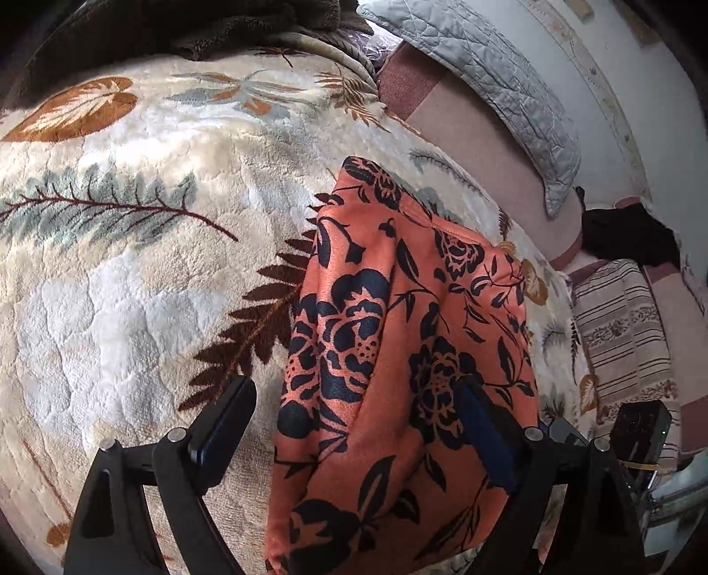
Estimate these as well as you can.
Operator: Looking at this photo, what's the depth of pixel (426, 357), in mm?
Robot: 137
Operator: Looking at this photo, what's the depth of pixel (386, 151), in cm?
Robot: 31.7
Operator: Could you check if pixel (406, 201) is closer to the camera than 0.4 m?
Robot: Yes
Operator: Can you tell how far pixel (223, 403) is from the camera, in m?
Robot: 0.084
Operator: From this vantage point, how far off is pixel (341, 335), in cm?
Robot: 12.0
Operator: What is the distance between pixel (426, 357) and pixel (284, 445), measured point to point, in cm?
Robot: 8.3
